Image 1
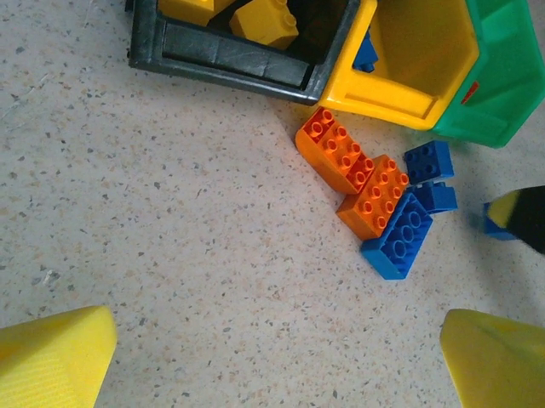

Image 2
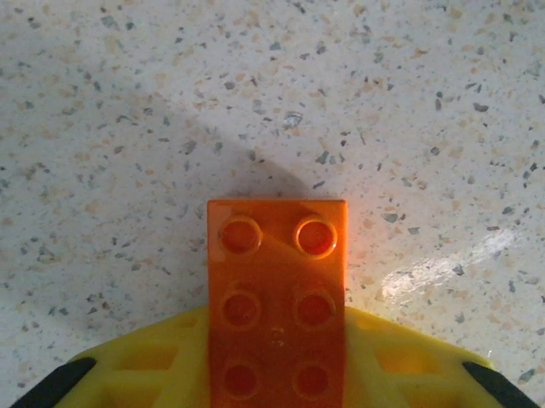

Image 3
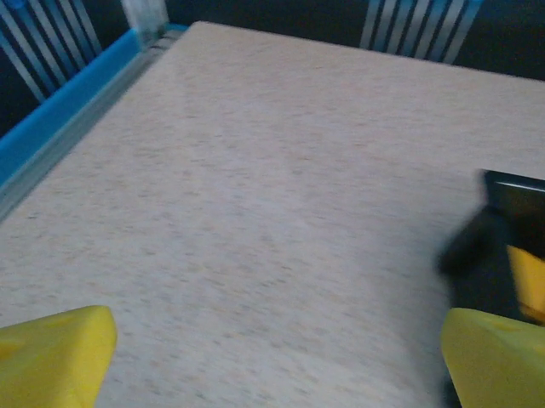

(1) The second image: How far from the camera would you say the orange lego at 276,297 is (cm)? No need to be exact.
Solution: About 7 centimetres
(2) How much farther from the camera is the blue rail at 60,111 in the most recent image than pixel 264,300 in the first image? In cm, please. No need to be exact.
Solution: 19 centimetres
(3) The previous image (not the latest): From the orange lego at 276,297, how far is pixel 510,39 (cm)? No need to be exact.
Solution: About 9 centimetres
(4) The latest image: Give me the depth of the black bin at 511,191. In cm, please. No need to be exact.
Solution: About 21 centimetres
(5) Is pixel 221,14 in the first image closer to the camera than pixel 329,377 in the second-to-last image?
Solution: Nope
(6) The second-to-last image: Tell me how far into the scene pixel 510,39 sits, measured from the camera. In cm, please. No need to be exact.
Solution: About 9 centimetres
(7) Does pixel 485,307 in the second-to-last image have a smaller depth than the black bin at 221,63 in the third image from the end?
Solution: Yep
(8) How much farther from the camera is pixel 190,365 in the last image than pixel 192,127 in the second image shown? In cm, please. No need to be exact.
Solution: 12 centimetres
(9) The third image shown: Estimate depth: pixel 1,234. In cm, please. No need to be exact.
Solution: About 27 centimetres
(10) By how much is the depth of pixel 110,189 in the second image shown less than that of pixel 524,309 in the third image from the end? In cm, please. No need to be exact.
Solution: 26 centimetres
